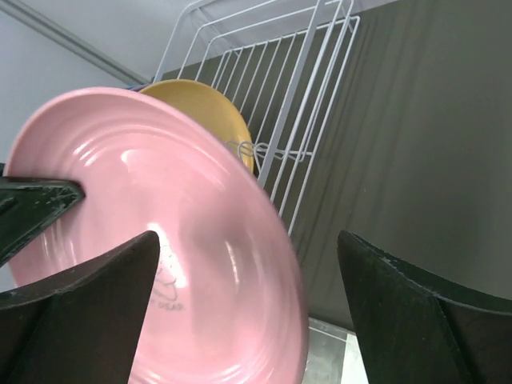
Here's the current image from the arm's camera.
With respect to the gripper tips, the lateral displacement of the pink plate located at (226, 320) is 1 centimetre left.
